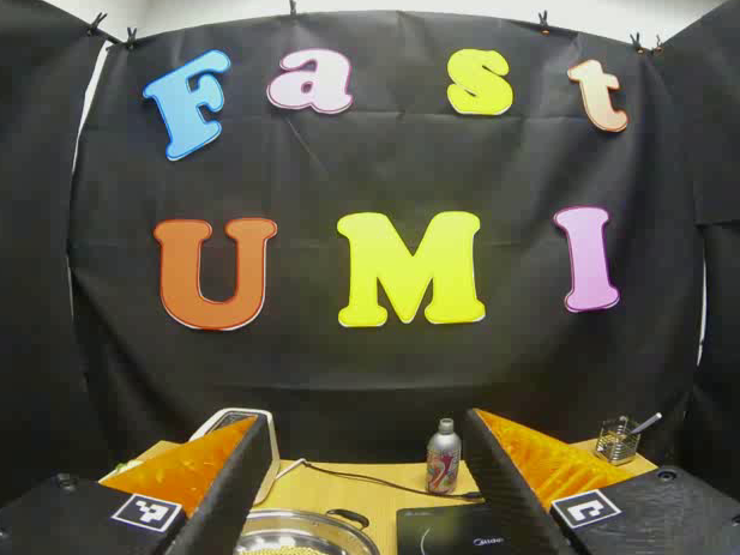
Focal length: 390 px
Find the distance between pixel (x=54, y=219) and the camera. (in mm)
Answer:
roughly 745 millimetres
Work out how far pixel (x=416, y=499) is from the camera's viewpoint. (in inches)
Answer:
roughly 24.1 inches
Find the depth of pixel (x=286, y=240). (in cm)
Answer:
roughly 83.6 centimetres
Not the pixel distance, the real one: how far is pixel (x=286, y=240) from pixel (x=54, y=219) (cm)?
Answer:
roughly 65.1 centimetres
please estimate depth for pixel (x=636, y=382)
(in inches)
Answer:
roughly 30.0 inches
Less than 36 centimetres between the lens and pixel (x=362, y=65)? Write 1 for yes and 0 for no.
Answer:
0
